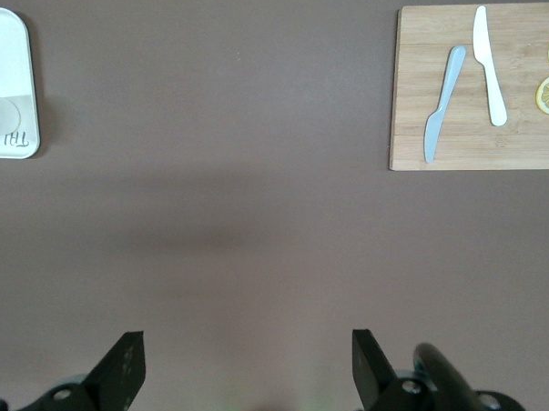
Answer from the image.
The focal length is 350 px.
Question: How much more depth does pixel (225, 366) have than pixel (401, 34)?
Answer: about 13.3 centimetres

Question: How far is pixel (401, 34) to pixel (240, 300)?
Answer: about 49.9 centimetres

Question: What's the distance from my viewpoint to pixel (344, 88)?
Answer: about 54.3 centimetres

Question: Pixel (225, 366) to pixel (204, 360), how far?
Answer: about 4.1 centimetres

Question: Pixel (204, 360) or pixel (293, 22): which one is nearer the camera?
Answer: pixel (293, 22)

Question: How far does pixel (360, 199) sit from pixel (344, 88)?
Answer: about 17.8 centimetres

Question: So how far away from us is pixel (360, 199) in this picture?
Answer: about 58.1 centimetres

Question: Find the distance between pixel (240, 300) and the camera.
Answer: about 62.1 centimetres

